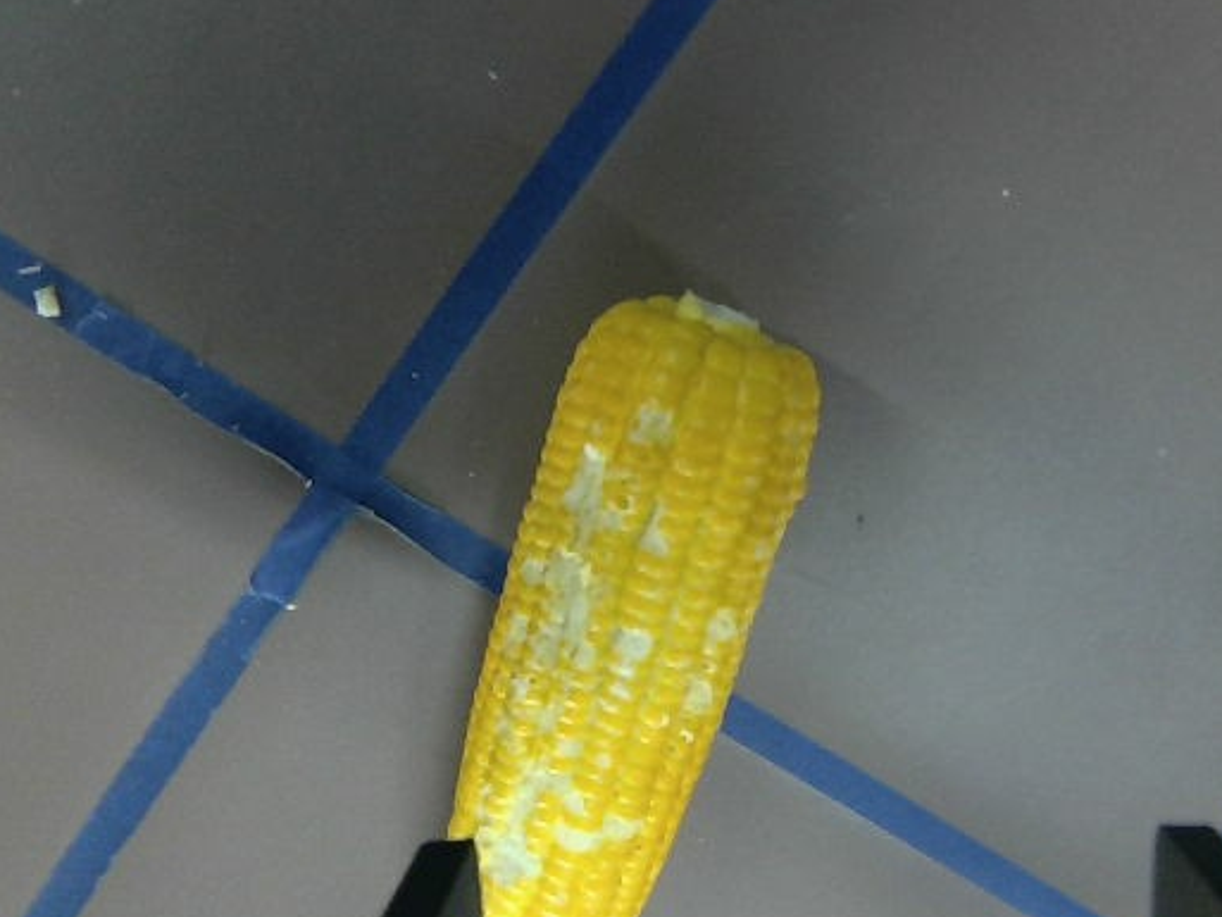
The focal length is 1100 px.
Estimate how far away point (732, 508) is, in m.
0.20
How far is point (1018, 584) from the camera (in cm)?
26.2
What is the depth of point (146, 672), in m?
0.24
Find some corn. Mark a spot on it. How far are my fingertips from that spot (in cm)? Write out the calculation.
Where the fingertips would meet: at (809, 857), depth ≈ 16.0 cm
Corn: at (672, 475), depth ≈ 19.5 cm
Ahead = object depth - fingertip depth = 19.5 - 16.0 = 3.5 cm
Right of the fingertips ≈ -2.1 cm
Down from the fingertips ≈ -5.5 cm
Total distance = sqrt(ahead^2 + right^2 + down^2) = sqrt(3.5^2 + (-2.1)^2 + (-5.5)^2) = 6.8 cm
